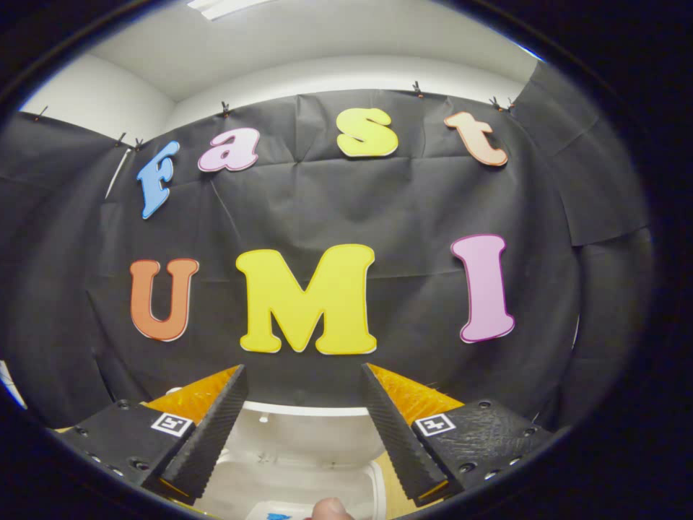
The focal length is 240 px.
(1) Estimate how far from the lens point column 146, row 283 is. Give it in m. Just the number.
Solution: 0.538
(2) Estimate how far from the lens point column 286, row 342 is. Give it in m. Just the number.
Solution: 0.533
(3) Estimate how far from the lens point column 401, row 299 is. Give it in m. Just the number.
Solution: 0.532
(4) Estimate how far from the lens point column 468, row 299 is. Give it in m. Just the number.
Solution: 0.503
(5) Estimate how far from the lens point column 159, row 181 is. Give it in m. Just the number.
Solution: 0.617
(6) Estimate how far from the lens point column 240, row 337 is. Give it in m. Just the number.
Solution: 0.534
